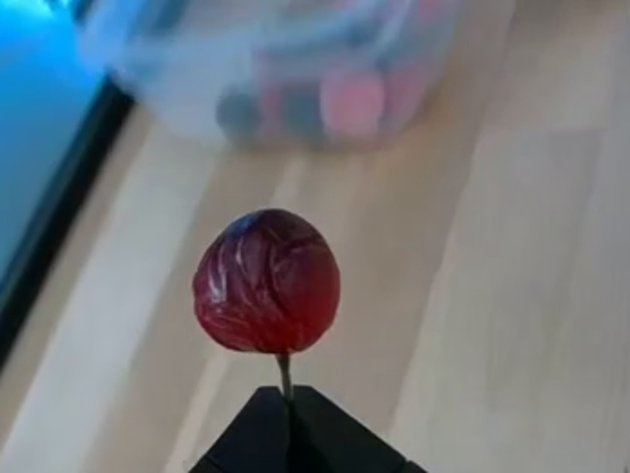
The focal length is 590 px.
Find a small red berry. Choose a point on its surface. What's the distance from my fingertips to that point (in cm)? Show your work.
Where the fingertips would meet: at (286, 416), depth ≈ 11.0 cm
Small red berry: at (267, 281), depth ≈ 10.1 cm
Ahead = object depth − fingertip depth = 10.1 − 11.0 = -0.9 cm
Right of the fingertips ≈ -0.4 cm
Down from the fingertips ≈ -2.5 cm
Total distance = √(ahead² + right² + down²) = √((-0.9)² + (-0.4)² + (-2.5)²) = 2.7 cm
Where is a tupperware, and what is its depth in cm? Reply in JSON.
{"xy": [281, 64], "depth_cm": 24.5}
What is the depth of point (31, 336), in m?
0.362
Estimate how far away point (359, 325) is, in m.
0.250
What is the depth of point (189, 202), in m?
0.343
